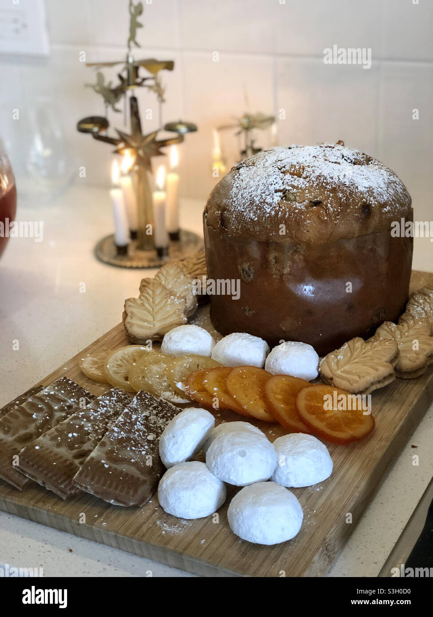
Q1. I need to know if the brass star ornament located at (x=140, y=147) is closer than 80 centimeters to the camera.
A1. no

